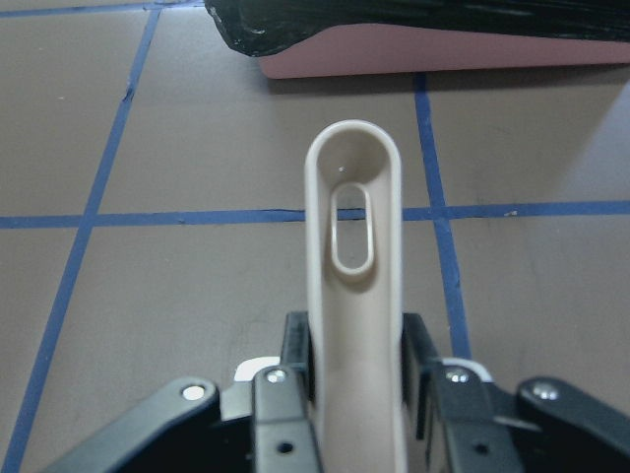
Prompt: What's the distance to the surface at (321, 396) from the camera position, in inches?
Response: Estimated at 5.5 inches.

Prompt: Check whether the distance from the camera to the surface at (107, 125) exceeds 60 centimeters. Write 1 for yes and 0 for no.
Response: 0

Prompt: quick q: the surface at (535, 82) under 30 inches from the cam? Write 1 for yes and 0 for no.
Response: 1

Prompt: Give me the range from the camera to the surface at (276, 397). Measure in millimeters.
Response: Its depth is about 99 millimeters.

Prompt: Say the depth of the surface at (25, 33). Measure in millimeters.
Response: I'd say 432 millimeters.

